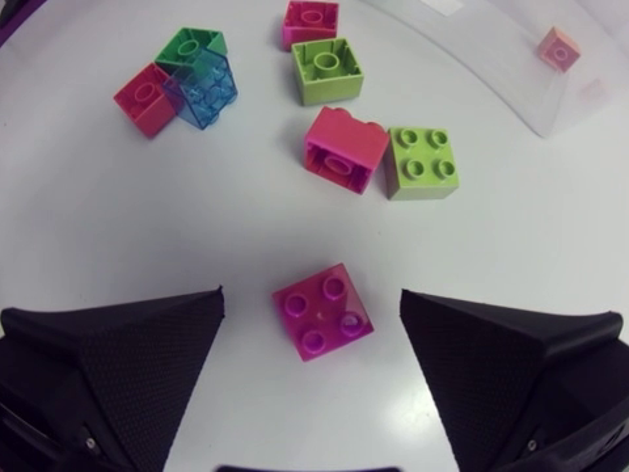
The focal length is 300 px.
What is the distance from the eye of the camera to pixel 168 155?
19.2 centimetres

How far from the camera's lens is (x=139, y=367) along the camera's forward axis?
0.177 feet

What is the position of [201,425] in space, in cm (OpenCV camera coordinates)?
(-7.6, 13.0, 16.2)

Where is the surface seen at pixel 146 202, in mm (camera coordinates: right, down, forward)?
(-119, -22, 186)

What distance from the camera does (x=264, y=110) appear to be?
19.8 centimetres

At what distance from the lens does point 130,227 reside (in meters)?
0.18

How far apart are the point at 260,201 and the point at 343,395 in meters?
0.14

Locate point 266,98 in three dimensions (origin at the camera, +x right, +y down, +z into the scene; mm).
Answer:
(-35, -99, 199)

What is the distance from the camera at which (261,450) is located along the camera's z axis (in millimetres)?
161

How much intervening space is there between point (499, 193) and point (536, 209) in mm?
40

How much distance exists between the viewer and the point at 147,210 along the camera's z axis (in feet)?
0.61

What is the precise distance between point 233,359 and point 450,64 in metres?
0.28

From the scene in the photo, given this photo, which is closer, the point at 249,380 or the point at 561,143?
the point at 249,380

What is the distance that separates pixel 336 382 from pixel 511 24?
0.40 metres

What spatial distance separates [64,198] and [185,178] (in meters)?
0.12

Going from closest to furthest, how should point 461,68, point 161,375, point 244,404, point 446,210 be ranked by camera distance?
point 161,375, point 244,404, point 446,210, point 461,68

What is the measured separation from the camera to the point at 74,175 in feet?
0.62

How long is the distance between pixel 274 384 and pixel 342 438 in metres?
0.06

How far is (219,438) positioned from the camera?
6.34 inches

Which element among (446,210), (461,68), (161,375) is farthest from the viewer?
(461,68)

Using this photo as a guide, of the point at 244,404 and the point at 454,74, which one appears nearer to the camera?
the point at 244,404

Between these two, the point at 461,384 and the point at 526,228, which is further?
the point at 526,228

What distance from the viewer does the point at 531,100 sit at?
0.20 m
